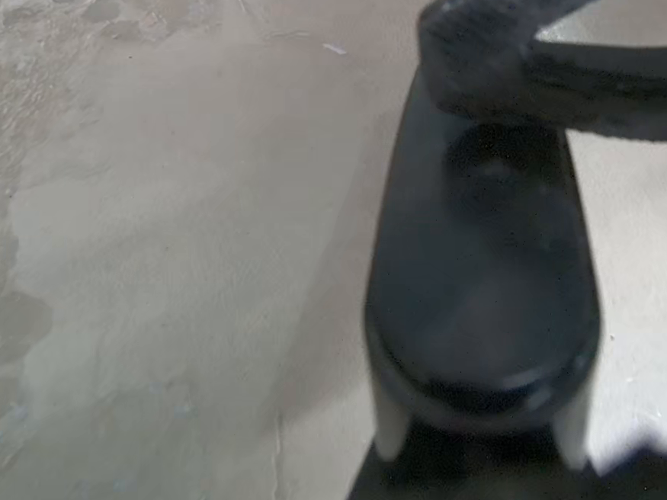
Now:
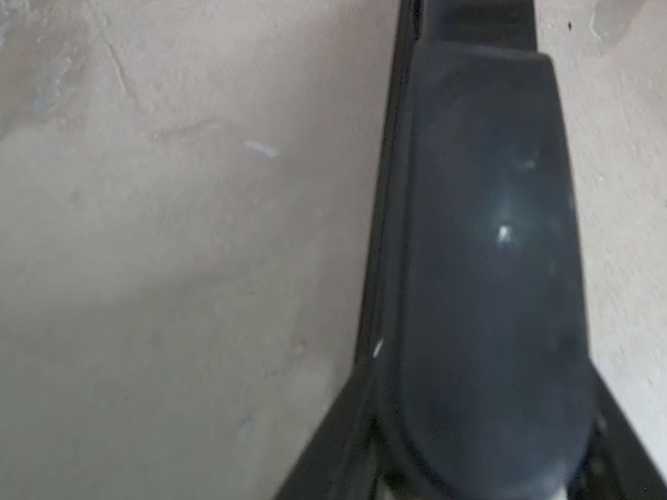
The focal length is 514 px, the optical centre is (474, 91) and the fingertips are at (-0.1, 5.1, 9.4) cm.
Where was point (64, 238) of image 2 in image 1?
[213, 95]
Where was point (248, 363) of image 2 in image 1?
[331, 171]
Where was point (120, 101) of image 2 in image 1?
[242, 16]
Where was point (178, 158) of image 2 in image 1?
[281, 52]
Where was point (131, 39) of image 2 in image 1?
out of view
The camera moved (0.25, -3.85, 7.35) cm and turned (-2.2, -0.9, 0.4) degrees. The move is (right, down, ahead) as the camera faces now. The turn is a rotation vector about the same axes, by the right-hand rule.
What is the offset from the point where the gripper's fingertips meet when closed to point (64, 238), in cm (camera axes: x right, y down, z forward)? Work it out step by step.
In image 1: (213, 95)
Lens distortion: small
With the camera's turn undone = (213, 95) rotated by (2.2, 0.9, -0.4) degrees = (223, 77)
Parallax in y = 77 − 238 = -161 px
Pixels from centre = 77 − 91 = -14 px
Depth = (focal length × move down − pixels from centre × move ahead) / parallax = (514 × (-3.85) − (-14) × 7.35) / (-161) = (-1978.9 − (-102.9)) / (-161) = -1876 / (-161) = 11.7 cm
Right of the camera = (x − centre x) × depth / focal length = (64 − 474) × 11.7 / 514 = -9.3 cm
Down from the camera = (y − centre y) × depth / focal length = (238 − 91) × 11.7 / 514 = 3.3 cm
Offset = (right, down, depth) − fingertips = (-9.3, 3.3, 11.7) − (-0.1, 5.1, 9.4) = (-9.2, -1.8, 2.3) cm
Would the fingertips close on that exact spot? no
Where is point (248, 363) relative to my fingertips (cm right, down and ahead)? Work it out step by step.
In image 1: (331, 171)
Lens distortion: small
With the camera's turn undone = (331, 171) rotated by (2.2, 0.9, -0.4) degrees = (341, 152)
Parallax in y = 152 − 363 = -211 px
Pixels from centre = 152 − 91 = 61 px
Depth = (focal length × move down − pixels from centre × move ahead) / parallax = (514 × (-3.85) − 61 × 7.35) / (-211) = (-1978.9 − 448.35) / (-211) = -2427.25 / (-211) = 11.5 cm
Right of the camera ≈ -5.0 cm
Down from the camera ≈ 5.7 cm
Offset = (right, down, depth) − fingertips = (-5.0, 5.7, 11.5) − (-0.1, 5.1, 9.4) = (-4.9, 0.6, 2.1) cm
Would the fingertips close on that exact spot? no
